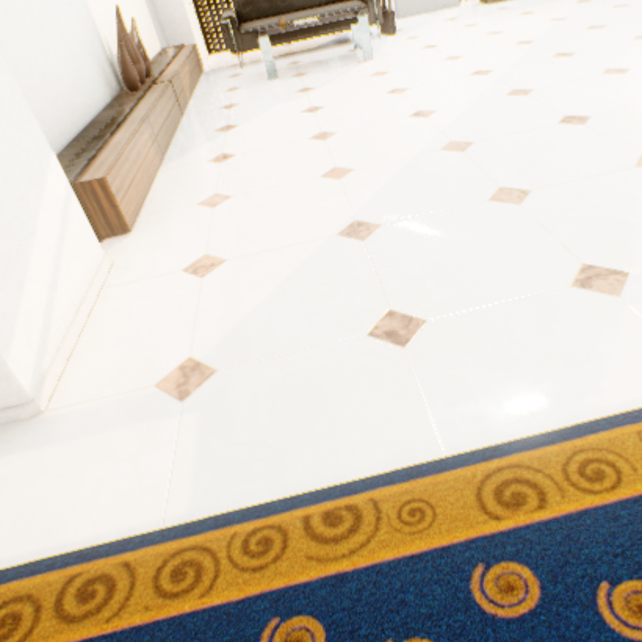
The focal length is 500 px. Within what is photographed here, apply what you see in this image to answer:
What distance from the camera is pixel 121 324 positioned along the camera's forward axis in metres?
2.13

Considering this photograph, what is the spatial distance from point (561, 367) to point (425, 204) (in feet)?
3.94

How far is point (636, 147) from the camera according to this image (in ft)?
8.02

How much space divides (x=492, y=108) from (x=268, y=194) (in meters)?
1.74

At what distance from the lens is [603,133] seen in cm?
265

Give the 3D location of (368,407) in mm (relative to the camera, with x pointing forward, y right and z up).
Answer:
(1522, 145, -247)

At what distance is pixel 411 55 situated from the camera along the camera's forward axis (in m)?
5.07

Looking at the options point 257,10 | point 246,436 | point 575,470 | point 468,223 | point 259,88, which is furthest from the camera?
point 257,10

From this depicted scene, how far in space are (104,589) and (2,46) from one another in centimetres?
285

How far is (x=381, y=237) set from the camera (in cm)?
226

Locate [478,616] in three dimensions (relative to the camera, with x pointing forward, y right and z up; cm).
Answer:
(105, 31, -57)

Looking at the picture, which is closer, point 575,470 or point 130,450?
point 575,470

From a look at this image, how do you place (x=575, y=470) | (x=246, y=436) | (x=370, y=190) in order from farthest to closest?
(x=370, y=190) → (x=246, y=436) → (x=575, y=470)

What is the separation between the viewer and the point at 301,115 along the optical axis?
159 inches

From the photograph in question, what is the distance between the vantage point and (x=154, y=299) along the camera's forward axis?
7.32ft

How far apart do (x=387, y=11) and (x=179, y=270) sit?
17.8ft

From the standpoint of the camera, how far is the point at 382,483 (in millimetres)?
1317

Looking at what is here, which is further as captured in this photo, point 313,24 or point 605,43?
point 313,24

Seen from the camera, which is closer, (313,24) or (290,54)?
(313,24)

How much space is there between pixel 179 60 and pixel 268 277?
4449 millimetres

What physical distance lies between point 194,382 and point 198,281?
0.66 metres

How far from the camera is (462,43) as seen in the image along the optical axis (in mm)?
5097

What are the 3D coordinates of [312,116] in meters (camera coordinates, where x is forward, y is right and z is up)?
(3.95, -0.07, 1.69)
